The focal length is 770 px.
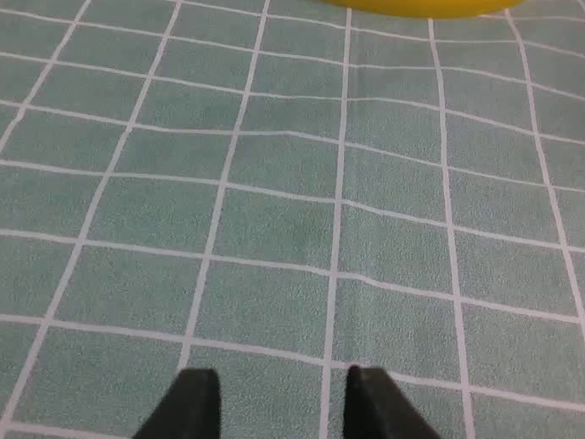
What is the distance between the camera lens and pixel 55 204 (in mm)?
296

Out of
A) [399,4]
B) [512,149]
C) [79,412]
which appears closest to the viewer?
[79,412]

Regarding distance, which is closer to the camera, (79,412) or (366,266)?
(79,412)

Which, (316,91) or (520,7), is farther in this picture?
(520,7)

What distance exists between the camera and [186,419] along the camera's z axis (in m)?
0.10

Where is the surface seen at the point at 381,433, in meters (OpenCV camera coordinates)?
(0.011, 0.026, 0.093)

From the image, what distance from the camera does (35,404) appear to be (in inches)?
9.09

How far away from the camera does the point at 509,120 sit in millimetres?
386

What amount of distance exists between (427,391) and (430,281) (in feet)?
0.17

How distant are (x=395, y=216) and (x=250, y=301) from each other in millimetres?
79

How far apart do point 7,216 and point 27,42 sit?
0.412 feet

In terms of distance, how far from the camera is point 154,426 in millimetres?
93

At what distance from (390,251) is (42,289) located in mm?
132

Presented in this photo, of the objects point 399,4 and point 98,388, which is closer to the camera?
point 98,388

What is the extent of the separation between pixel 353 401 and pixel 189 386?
0.02 metres

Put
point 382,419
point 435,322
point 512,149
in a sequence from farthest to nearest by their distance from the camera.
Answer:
point 512,149, point 435,322, point 382,419

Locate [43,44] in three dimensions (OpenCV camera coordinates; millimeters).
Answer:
(-123, -87, 375)

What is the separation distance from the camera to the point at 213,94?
365 mm

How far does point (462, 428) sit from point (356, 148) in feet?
0.47

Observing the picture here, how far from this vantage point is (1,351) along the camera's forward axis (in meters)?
0.24

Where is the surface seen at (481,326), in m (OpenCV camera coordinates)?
(0.069, 0.039, 0.283)

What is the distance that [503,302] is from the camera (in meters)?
0.29

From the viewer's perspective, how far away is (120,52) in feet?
1.25
